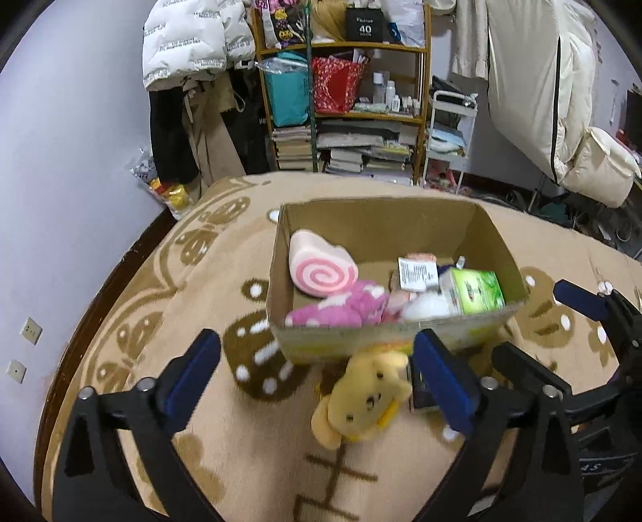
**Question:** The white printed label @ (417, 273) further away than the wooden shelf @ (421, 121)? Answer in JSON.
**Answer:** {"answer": false}

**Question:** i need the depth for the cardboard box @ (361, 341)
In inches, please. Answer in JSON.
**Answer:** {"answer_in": 7.7}

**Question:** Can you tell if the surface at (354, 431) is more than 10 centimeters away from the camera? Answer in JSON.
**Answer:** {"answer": true}

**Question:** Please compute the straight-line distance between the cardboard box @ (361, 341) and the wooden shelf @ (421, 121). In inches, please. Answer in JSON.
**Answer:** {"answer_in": 39.6}

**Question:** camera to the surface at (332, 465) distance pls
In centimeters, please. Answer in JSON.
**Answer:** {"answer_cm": 18.3}

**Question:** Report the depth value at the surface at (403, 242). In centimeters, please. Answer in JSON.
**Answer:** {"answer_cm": 30.8}

